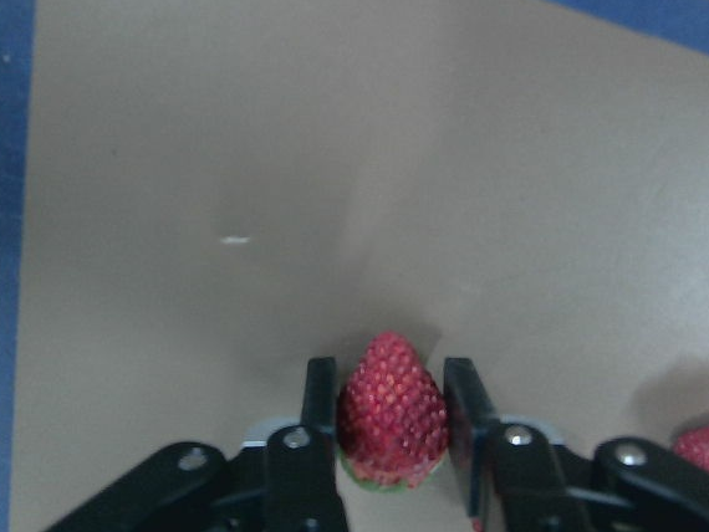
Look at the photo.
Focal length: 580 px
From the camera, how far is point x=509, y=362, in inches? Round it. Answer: about 6in
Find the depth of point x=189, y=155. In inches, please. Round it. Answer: about 5in
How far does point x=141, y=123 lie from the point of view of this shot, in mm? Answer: about 120mm
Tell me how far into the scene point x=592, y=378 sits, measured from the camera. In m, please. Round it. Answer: about 0.17m
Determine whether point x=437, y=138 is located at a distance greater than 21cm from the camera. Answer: no
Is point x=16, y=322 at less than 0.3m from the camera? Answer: yes
